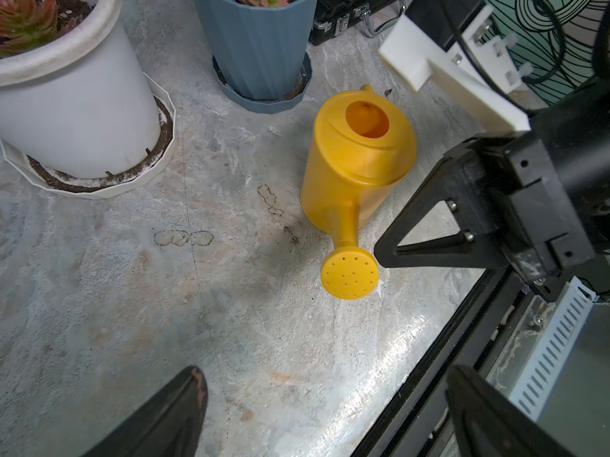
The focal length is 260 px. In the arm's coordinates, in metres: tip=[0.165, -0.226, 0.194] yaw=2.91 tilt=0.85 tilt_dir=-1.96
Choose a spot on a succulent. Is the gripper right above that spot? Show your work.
Succulent: at (22, 21)
Where the gripper would land: (294, 352)
Offset right in the image ≈ -0.230 m
Offset up in the image ≈ 0.231 m
Image right, in the arm's axes = (cos(yaw), sin(yaw)) = (cos(2.91), sin(2.91)) = (-0.973, 0.230)
Image up, in the arm's axes = (-sin(yaw), cos(yaw)) = (-0.230, -0.973)
Move = offset right × image right + offset up × image up = -0.230 × (-0.973, 0.230) + 0.231 × (-0.230, -0.973) = (0.171, -0.278) m
New position = tip + move = (0.165, -0.226) + (0.171, -0.278) = (0.336, -0.504) m
Distance to move = √(0.171² + (-0.278)²) = 0.326 m
Lined up (within 0.02 m)? 0.326 ≥ 0.02, so no
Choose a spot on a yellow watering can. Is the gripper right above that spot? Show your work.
Yellow watering can: at (363, 146)
Where the gripper would land: (294, 352)
Offset right in the image ≈ 0.038 m
Offset up in the image ≈ 0.144 m
Image right, in the arm's axes = (cos(yaw), sin(yaw)) = (cos(2.91), sin(2.91)) = (-0.973, 0.230)
Image up, in the arm's axes = (-sin(yaw), cos(yaw)) = (-0.230, -0.973)
Move = offset right × image right + offset up × image up = 0.038 × (-0.973, 0.230) + 0.144 × (-0.230, -0.973) = (-0.070, -0.131) m
New position = tip + move = (0.165, -0.226) + (-0.070, -0.131) = (0.095, -0.357) m
Distance to move = √((-0.070)² + (-0.131)²) = 0.149 m
Lined up (within 0.02 m)? 0.149 ≥ 0.02, so no
